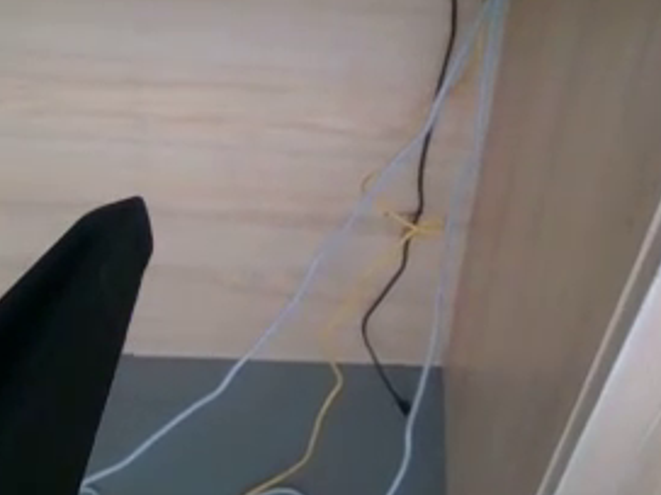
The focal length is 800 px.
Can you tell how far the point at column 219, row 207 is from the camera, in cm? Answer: 108.1 centimeters
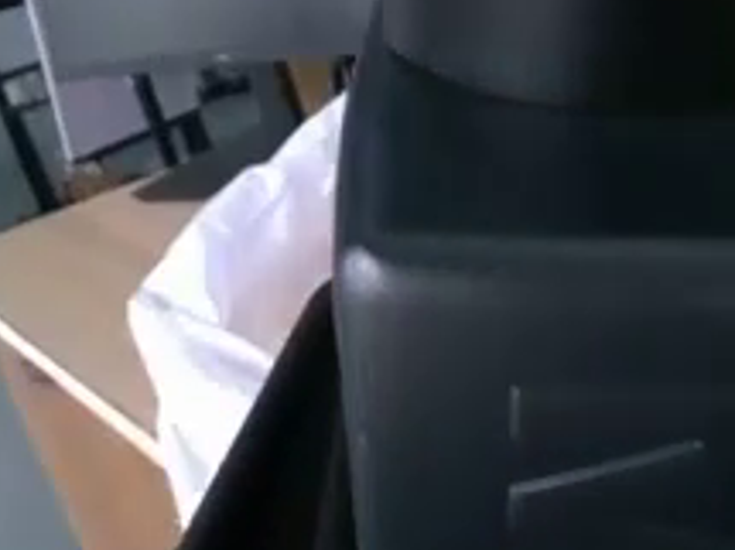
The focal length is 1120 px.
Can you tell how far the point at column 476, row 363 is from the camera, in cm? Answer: 6.1 centimeters
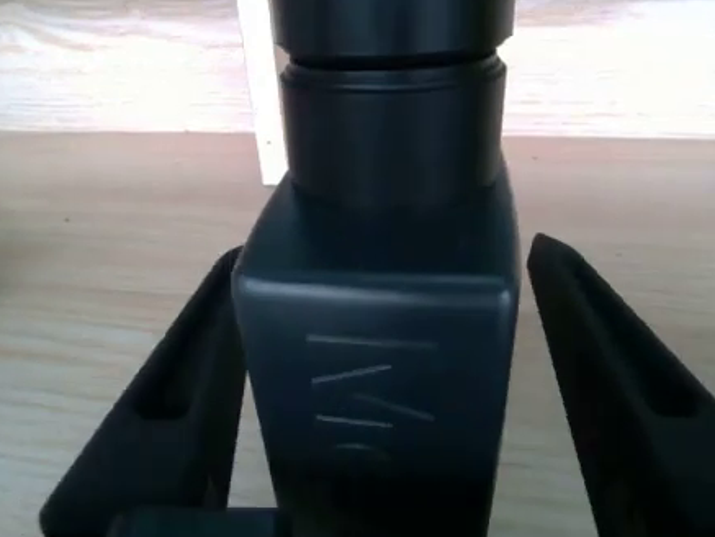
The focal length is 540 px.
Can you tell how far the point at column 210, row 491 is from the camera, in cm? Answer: 7.5 centimeters
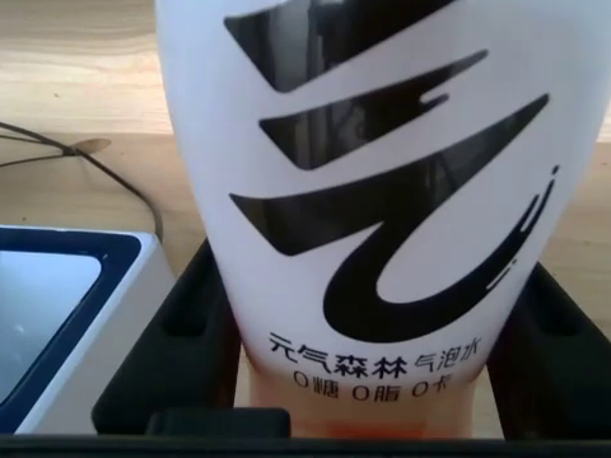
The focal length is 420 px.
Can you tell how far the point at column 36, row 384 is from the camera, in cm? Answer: 12.0 centimeters
